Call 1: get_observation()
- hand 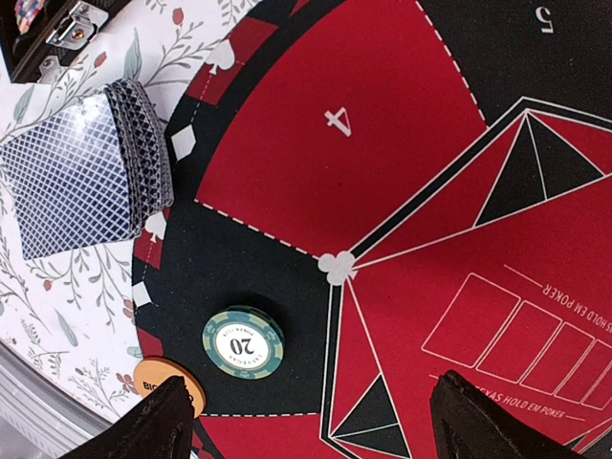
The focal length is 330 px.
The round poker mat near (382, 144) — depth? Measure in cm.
12.6cm
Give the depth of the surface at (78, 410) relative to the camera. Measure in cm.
19.9cm
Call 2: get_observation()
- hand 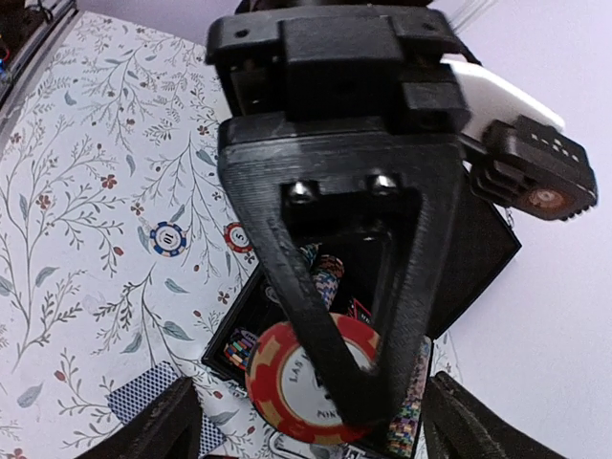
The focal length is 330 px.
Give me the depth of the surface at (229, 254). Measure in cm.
36.1cm
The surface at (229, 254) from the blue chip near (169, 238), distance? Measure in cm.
7.1cm
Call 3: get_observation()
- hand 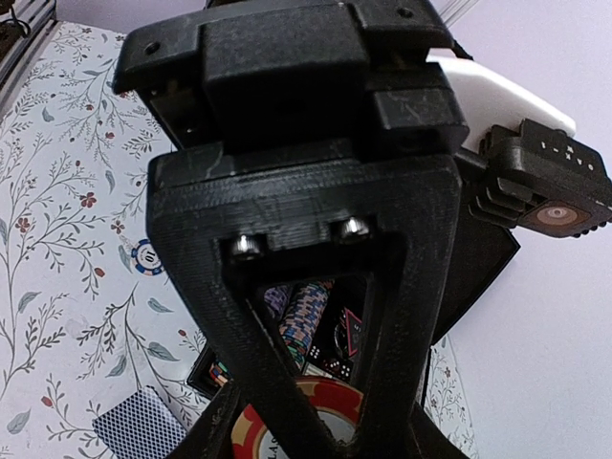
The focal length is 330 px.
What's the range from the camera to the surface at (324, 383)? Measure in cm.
7.9cm
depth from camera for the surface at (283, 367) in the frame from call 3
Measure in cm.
6.3cm
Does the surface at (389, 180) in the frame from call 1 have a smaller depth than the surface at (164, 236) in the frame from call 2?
yes
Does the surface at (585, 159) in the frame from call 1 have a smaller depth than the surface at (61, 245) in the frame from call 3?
yes
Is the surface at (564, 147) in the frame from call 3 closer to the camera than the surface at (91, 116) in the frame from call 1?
yes
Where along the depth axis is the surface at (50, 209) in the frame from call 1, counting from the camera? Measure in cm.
11.6cm
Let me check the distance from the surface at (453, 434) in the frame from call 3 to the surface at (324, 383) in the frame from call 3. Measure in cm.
51.5cm
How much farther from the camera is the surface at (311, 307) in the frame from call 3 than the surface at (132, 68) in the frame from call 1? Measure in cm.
21.2cm
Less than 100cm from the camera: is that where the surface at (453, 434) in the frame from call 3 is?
yes
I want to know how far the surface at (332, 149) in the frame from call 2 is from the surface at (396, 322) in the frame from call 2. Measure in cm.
4.7cm
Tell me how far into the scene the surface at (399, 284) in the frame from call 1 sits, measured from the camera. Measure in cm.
13.9cm
